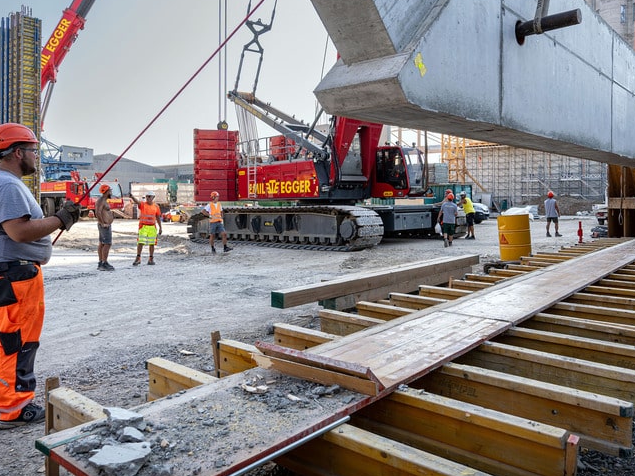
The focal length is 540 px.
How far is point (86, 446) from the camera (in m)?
1.819
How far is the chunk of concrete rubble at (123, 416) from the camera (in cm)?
197.3
